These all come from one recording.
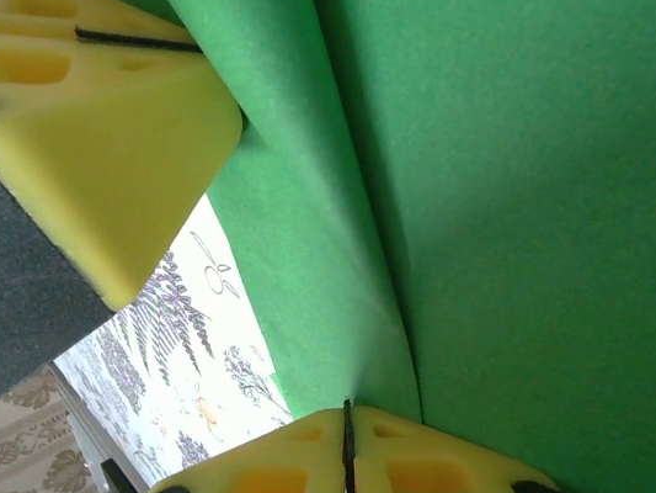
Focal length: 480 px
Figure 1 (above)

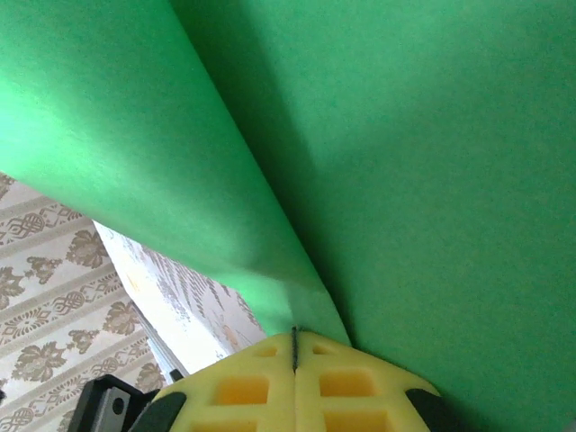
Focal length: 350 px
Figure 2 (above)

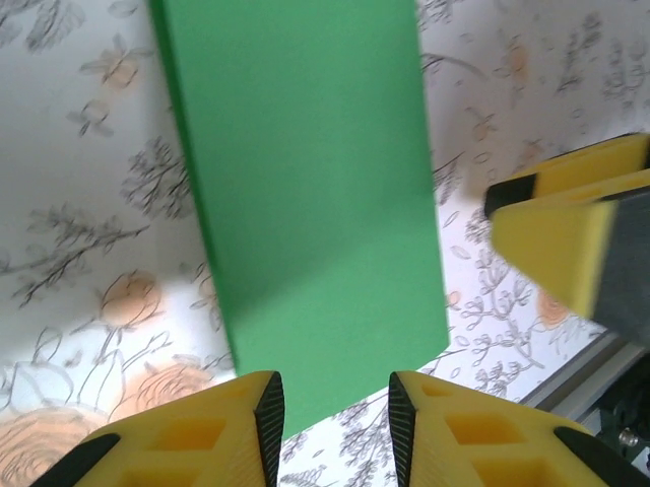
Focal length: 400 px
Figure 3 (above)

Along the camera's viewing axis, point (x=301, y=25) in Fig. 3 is 129mm out.
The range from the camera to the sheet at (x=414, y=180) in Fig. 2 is 50mm.
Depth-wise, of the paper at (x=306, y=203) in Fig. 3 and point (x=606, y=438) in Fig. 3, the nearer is the paper at (x=306, y=203) in Fig. 3.
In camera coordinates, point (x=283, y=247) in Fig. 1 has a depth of 90mm.
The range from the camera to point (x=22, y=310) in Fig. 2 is 539mm.
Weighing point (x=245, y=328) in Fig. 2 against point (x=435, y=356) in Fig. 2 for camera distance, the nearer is point (x=435, y=356) in Fig. 2.
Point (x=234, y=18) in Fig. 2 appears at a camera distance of 65mm.
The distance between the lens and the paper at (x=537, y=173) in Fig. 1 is 50mm.
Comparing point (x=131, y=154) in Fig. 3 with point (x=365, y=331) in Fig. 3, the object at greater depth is point (x=365, y=331) in Fig. 3.
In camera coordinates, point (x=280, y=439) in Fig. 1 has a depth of 76mm.
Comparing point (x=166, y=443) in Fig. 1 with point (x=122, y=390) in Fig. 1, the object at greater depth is point (x=122, y=390) in Fig. 1.
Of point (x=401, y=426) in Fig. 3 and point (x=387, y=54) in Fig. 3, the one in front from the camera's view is point (x=401, y=426) in Fig. 3.
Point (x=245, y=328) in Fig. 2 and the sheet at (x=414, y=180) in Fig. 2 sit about 115mm from each other.
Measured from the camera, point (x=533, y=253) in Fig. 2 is 42mm away.
